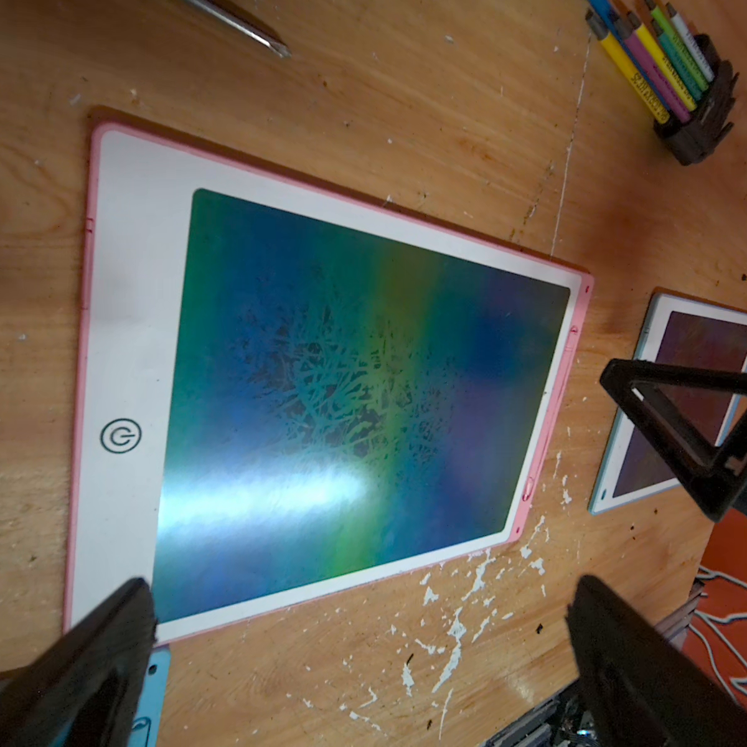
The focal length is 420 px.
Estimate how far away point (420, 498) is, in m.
0.248
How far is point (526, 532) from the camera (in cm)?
33.2
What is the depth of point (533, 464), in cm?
30.4
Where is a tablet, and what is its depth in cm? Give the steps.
Pixel: (328, 356)
Edges: (234, 620), (346, 197)
Span in pixels = √((346 - 234)² + (620 - 197)²) = 438 px
Physical span ≈ 18.8 cm
Distance from the camera = focal length × physical span / span in pixels = 420 × 18.8 / 438 = 18.0 cm
